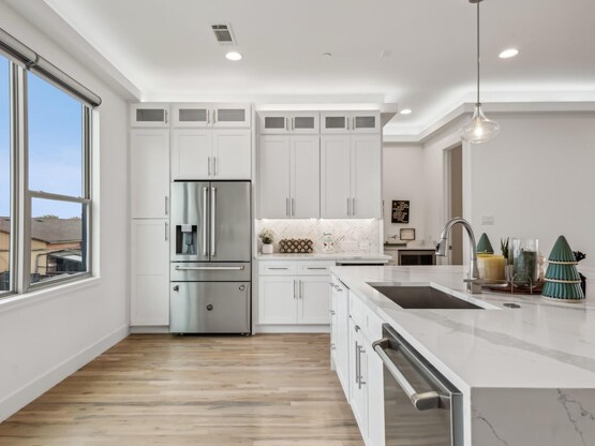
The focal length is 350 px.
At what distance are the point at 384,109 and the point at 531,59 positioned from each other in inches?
60.7

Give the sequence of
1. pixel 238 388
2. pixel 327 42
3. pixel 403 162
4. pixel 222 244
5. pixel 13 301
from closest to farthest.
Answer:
pixel 13 301, pixel 238 388, pixel 327 42, pixel 222 244, pixel 403 162

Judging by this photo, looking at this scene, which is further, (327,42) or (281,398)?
(327,42)

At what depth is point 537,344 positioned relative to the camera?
1.00 metres

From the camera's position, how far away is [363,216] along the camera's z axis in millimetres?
4484

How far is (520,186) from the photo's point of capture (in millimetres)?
4719

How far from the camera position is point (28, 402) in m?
2.40

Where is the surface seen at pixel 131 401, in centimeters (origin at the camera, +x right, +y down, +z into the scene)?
(-120, 129, 248)

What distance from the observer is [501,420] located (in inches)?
29.1

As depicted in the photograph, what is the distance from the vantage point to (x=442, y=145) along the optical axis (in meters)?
5.72

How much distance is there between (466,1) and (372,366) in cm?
275

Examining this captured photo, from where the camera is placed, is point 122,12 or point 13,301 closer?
point 13,301

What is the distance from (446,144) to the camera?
219 inches

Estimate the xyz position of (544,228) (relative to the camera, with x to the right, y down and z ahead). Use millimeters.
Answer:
(3182, 75, 4702)

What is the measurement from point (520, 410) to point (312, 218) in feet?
12.5

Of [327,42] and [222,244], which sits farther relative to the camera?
[222,244]

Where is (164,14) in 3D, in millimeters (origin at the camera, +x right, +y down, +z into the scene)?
(-1084, -1696, 2808)

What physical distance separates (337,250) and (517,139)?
275 cm

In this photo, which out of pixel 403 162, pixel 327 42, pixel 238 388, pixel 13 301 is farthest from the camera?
pixel 403 162

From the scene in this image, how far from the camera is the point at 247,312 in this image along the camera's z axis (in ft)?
13.3

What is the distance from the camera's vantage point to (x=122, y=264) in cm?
391

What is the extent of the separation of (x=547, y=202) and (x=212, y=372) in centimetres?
459

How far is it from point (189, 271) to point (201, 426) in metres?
2.06
